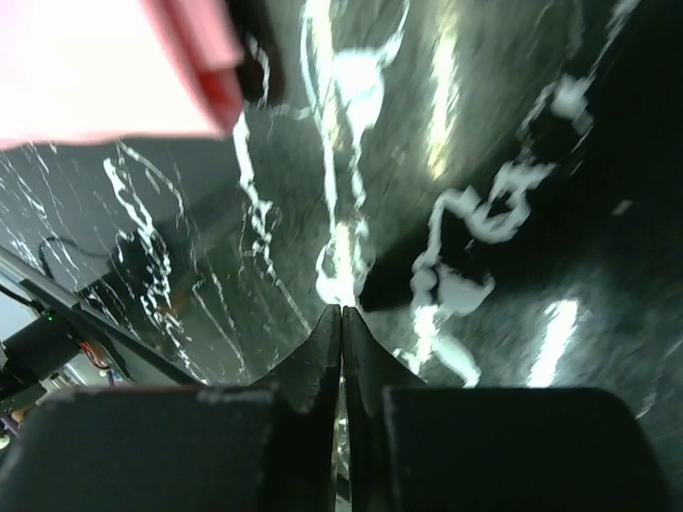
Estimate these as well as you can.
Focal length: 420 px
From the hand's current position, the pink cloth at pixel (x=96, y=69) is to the left.
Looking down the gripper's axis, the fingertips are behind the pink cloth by 33 millimeters.
